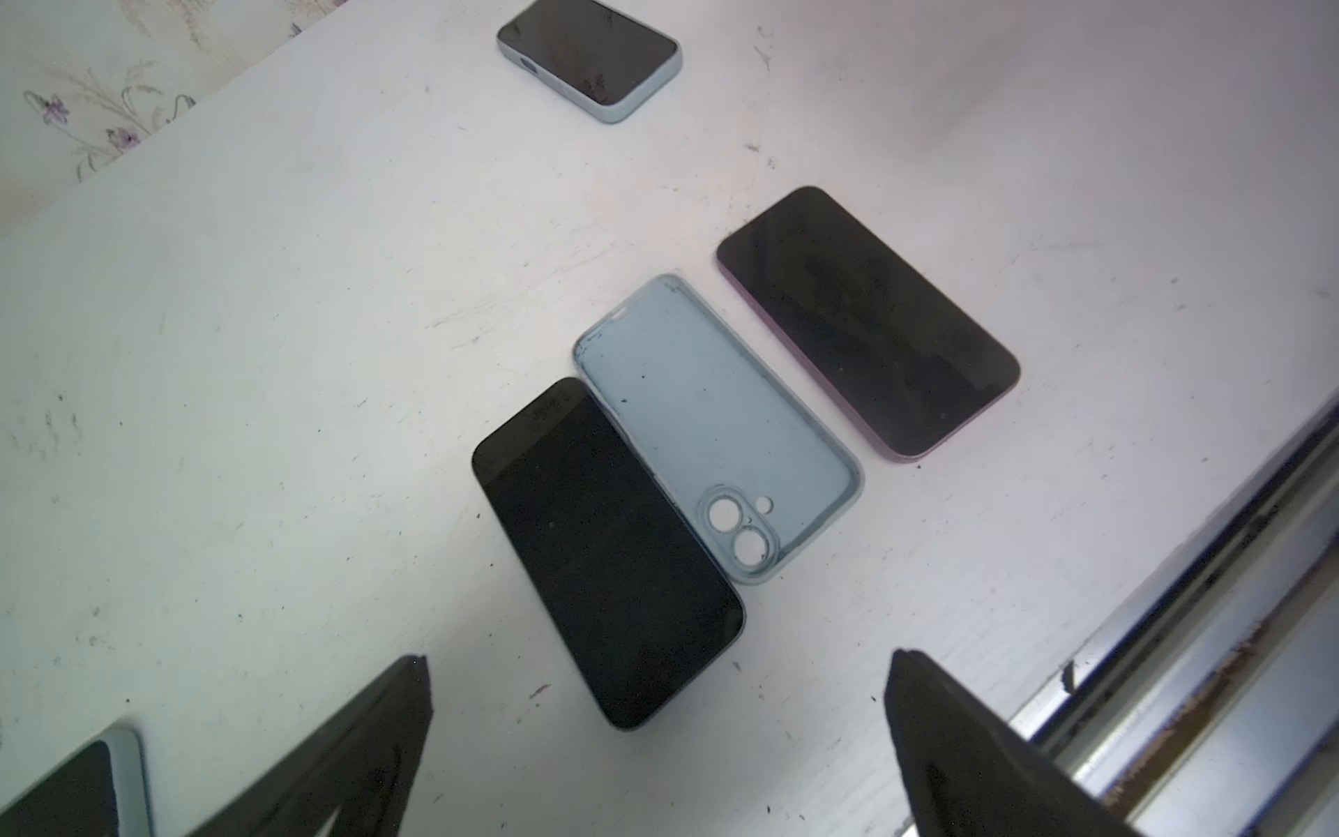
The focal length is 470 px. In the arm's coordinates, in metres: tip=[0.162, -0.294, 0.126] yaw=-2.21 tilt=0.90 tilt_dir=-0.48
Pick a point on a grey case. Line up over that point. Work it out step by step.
Grey case: pixel (718, 428)
Going straight down, the gripper lands at: (708, 660)
Offset right in the image ≈ 0.010 m
Offset up in the image ≈ 0.096 m
Image right, in the arm's axes = (cos(yaw), sin(yaw)) = (cos(-2.21), sin(-2.21)) = (-0.597, -0.803)
Image up, in the arm's axes = (-sin(yaw), cos(yaw)) = (0.803, -0.597)
Move = offset right * image right + offset up * image up = 0.010 * (-0.597, -0.803) + 0.096 * (0.803, -0.597) = (0.071, -0.065) m
New position = tip + move = (0.162, -0.294) + (0.071, -0.065) = (0.233, -0.359) m
Length of the move = sqrt(0.071^2 + (-0.065)^2) = 0.096 m
Lined up before the move (within 0.02 m)? 0.096 >= 0.02, so no
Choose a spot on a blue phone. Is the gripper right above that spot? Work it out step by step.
Blue phone: pixel (593, 54)
Going straight down, the gripper lands at: (708, 660)
Offset right in the image ≈ -0.063 m
Offset up in the image ≈ 0.363 m
Image right, in the arm's axes = (cos(yaw), sin(yaw)) = (cos(-2.21), sin(-2.21)) = (-0.597, -0.803)
Image up, in the arm's axes = (-sin(yaw), cos(yaw)) = (0.803, -0.597)
Move = offset right * image right + offset up * image up = -0.063 * (-0.597, -0.803) + 0.363 * (0.803, -0.597) = (0.329, -0.166) m
New position = tip + move = (0.162, -0.294) + (0.329, -0.166) = (0.491, -0.460) m
Length of the move = sqrt(0.329^2 + (-0.166)^2) = 0.369 m
Lined up (within 0.02 m)? 0.369 >= 0.02, so no
